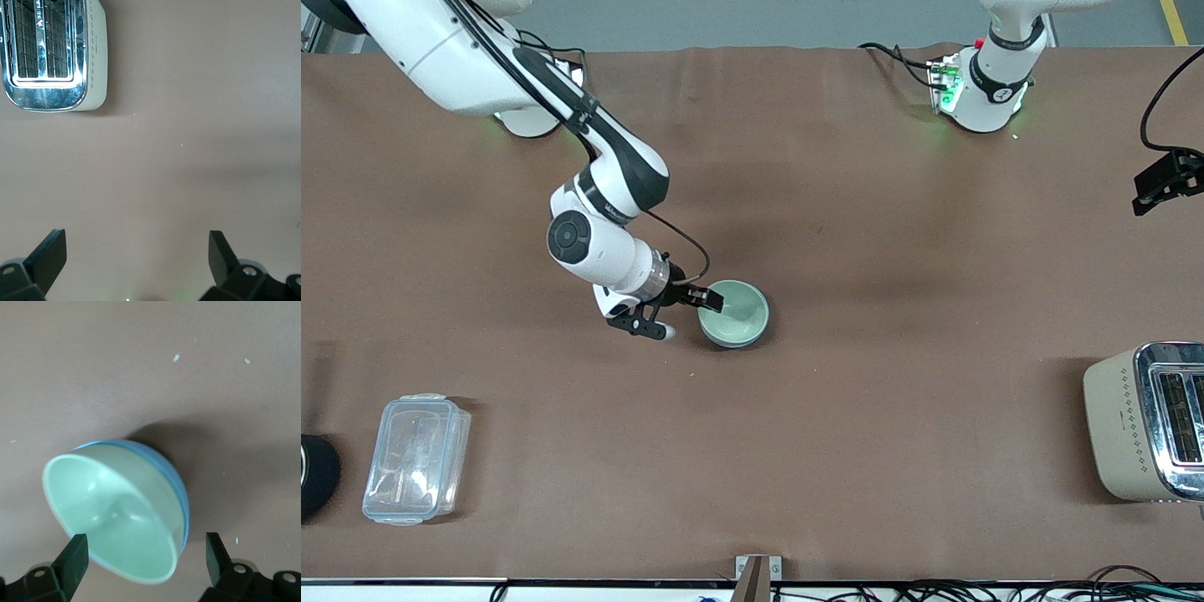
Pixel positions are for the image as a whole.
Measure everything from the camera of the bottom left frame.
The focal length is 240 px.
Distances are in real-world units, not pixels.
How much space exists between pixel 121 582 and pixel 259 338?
12.54 inches

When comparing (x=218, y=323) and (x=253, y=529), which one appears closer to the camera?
(x=218, y=323)

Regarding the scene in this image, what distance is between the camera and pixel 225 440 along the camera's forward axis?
212mm

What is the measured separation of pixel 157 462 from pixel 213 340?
4.24 inches

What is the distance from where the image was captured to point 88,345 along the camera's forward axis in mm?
235

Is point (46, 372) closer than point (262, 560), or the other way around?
point (262, 560)

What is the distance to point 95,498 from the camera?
0.243 meters

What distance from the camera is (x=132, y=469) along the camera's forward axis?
0.171m

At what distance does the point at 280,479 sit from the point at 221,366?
10.9 cm

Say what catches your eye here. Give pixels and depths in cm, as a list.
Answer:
- green bowl (114, 511): 24.7 cm
- blue bowl (176, 483): 18.9 cm

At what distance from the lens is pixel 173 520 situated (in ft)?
0.552

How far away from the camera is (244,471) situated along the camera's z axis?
0.214 metres

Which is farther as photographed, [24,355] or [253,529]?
[24,355]

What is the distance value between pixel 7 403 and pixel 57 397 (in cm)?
7.8

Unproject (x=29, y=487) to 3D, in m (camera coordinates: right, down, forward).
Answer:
(-0.161, 0.048, 0.331)

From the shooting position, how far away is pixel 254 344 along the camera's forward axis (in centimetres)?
18.1

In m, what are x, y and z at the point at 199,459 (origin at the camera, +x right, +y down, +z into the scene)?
(0.046, 0.007, 0.227)

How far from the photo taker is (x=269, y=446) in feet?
0.655
